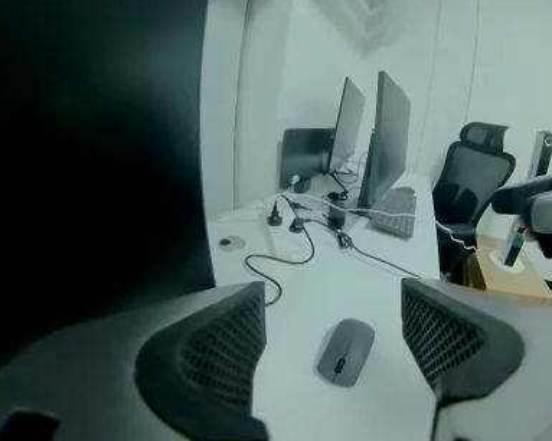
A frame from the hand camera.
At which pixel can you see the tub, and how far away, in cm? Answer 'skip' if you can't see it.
skip
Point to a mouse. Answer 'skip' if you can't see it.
(343, 352)
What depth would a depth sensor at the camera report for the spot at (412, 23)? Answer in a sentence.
Its depth is about 98.6 centimeters.
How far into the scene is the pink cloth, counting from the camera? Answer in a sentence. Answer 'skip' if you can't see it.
skip
